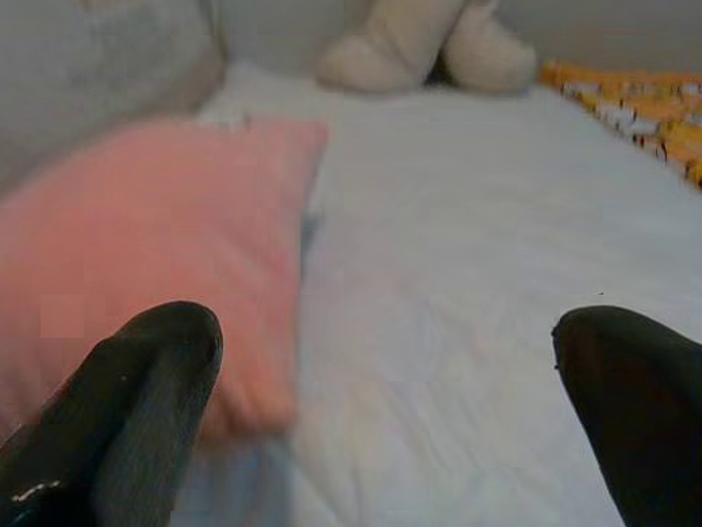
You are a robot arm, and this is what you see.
Input: Who is nearer to the camera, the spot at (211, 380) or the spot at (330, 381)?
Output: the spot at (211, 380)
Input: is the spot at (6, 49) further away than 40 cm from cam
Return a boolean.
Output: true
Input: In this picture, how far from the camera is the spot at (8, 153)?
Output: about 51.9 cm
Input: Please determine whether the spot at (294, 299) is closer to the camera than the spot at (269, 362). Return a boolean.
Output: false
Input: What's the depth of the spot at (340, 231) in this frame?
Output: about 62.2 cm
